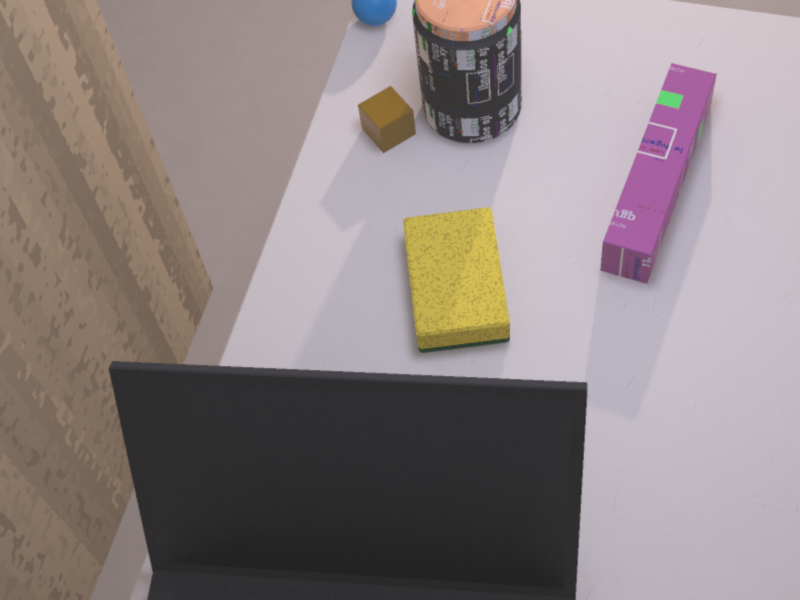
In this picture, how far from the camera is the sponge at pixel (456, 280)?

Close to 1009 mm.

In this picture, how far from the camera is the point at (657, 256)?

Close to 1039 mm.

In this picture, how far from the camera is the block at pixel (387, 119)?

Close to 1092 mm.

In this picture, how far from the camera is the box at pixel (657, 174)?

Close to 1028 mm.

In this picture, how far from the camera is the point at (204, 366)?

Close to 817 mm.

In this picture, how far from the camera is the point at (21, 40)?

Close to 1290 mm.

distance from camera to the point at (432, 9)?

The point at (432, 9) sits about 1004 mm away.

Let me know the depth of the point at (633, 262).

The camera is 1008 mm from the point at (633, 262).

